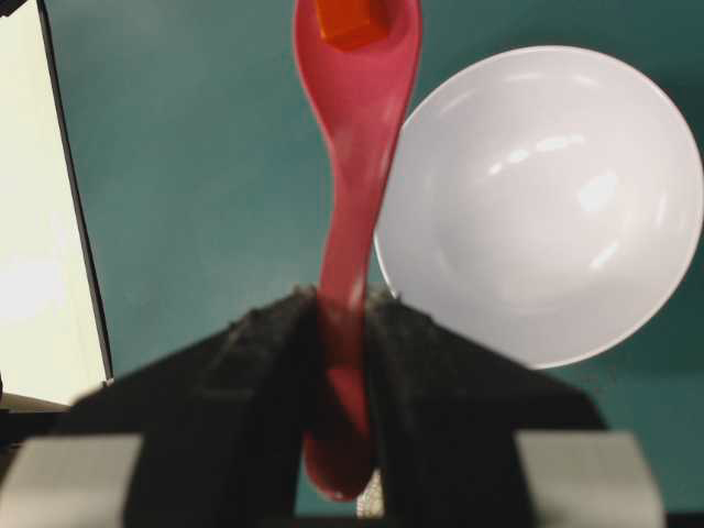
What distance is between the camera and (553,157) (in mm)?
369

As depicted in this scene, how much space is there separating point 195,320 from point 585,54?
302 millimetres

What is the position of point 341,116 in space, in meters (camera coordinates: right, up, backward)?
(-0.001, 0.037, -0.165)

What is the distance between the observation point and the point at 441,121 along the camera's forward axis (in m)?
0.36

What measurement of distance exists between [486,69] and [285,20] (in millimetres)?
200

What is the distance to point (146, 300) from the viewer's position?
0.52 m

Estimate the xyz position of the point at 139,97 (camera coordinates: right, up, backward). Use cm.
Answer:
(-16.2, 13.7, -55.4)

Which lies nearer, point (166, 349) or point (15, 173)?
point (166, 349)

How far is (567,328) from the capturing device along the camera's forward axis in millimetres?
333

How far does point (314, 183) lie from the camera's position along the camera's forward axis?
0.46 m

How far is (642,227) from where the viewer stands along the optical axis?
0.34 meters

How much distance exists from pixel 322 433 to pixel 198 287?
0.36m

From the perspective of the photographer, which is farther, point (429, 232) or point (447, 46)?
point (447, 46)

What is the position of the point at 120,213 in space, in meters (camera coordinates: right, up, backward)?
(-0.173, 0.046, -0.544)

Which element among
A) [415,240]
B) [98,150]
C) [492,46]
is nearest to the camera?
[415,240]

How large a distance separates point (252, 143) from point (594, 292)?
0.840 ft

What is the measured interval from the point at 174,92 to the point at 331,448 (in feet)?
1.45

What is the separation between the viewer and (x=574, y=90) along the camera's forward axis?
13.45 inches

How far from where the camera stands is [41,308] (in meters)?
0.57

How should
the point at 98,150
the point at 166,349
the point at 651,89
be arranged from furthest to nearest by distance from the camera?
the point at 98,150
the point at 166,349
the point at 651,89

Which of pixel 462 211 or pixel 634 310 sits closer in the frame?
pixel 634 310

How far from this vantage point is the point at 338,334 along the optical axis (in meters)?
0.15

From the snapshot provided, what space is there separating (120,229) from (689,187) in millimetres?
397
